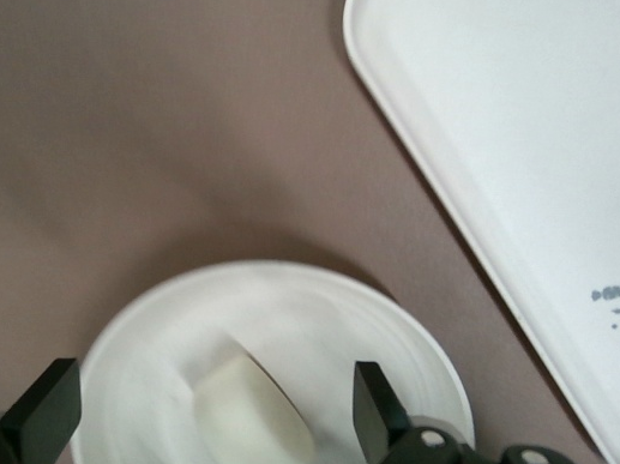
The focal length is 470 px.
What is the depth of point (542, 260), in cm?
21.8
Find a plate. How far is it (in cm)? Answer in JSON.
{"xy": [136, 398], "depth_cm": 24.8}
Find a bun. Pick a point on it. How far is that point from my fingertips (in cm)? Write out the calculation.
Where the fingertips would meet: at (216, 388), depth ≈ 16.4 cm
Bun: at (212, 414), depth ≈ 24.9 cm
Ahead = object depth − fingertip depth = 24.9 − 16.4 = 8.5 cm
Right of the fingertips ≈ -0.7 cm
Down from the fingertips ≈ 4.6 cm
Distance = √(ahead² + right² + down²) = √(8.5² + (-0.7)² + 4.6²) = 9.7 cm
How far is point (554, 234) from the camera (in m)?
0.21
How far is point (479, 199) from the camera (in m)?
0.21
